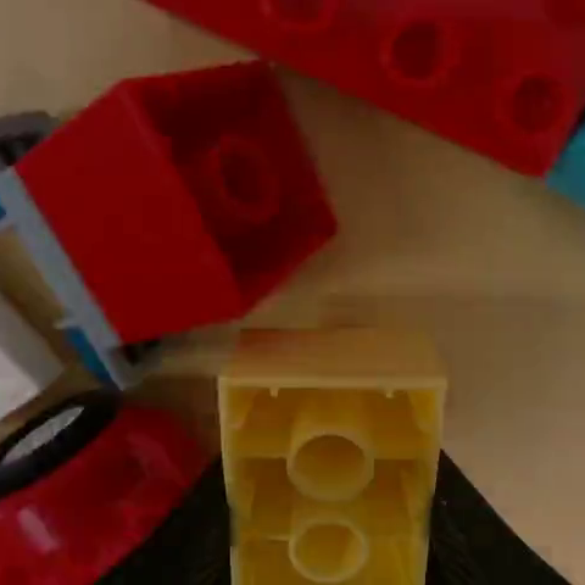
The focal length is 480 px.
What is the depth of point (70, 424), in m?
0.09
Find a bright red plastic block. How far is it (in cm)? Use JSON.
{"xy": [178, 191], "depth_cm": 6.4}
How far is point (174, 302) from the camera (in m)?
0.07
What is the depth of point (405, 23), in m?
0.06
